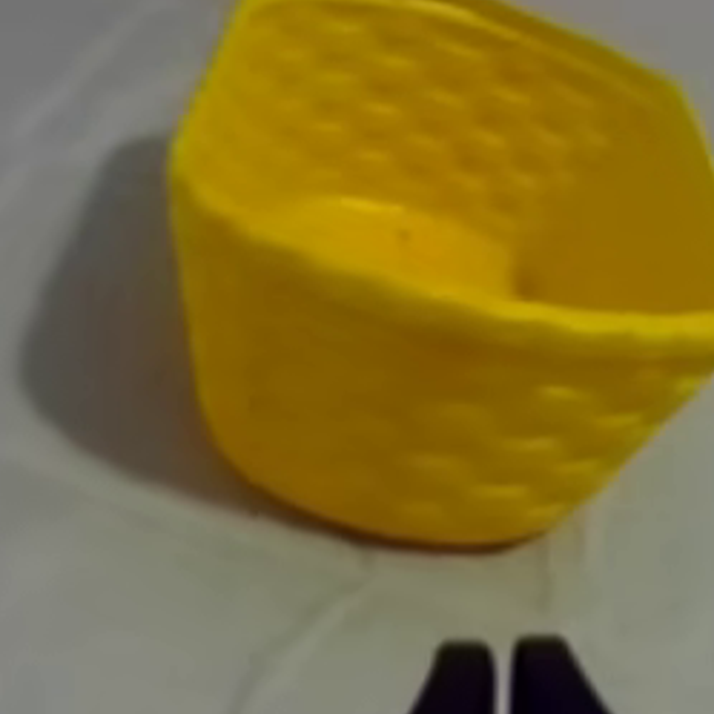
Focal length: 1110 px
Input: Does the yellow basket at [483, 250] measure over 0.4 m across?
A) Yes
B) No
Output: B)
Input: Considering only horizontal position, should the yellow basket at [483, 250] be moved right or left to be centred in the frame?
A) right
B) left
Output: B)
